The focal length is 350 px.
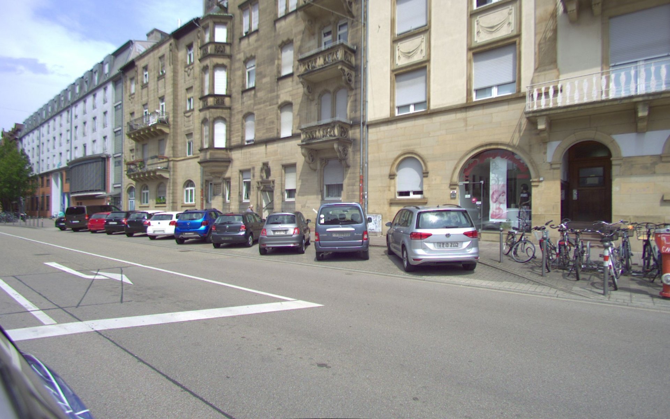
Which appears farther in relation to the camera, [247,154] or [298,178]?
[247,154]

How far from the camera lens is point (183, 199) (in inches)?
1122

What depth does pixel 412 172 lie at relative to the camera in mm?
15654

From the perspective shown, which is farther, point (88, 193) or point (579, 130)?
point (88, 193)

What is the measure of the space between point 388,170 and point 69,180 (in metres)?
51.0

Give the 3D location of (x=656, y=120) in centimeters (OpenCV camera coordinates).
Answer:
(976, -255, 1040)

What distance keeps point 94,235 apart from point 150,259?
1554 cm

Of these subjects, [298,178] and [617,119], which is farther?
[298,178]

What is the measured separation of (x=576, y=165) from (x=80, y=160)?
47874 millimetres

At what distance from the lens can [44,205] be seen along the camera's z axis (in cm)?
5825

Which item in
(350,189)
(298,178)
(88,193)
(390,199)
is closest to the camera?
(390,199)

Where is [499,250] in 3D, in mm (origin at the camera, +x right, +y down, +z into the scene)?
(5705, 1368, 11739)

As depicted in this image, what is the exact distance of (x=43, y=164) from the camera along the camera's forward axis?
5892 centimetres

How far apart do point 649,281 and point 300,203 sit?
15171 millimetres

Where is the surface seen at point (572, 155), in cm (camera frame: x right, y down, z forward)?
(981, -209, 1404)

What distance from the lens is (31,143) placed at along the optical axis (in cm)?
6436

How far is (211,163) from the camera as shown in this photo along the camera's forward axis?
23963mm

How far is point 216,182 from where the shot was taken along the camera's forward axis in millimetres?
25301

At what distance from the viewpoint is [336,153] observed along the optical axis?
17.1m

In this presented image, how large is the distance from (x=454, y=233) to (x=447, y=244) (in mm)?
323

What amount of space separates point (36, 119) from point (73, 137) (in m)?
23.7

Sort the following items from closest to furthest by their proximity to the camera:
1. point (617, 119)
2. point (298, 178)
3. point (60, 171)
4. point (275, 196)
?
point (617, 119) → point (298, 178) → point (275, 196) → point (60, 171)

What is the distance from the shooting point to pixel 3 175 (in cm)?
5188
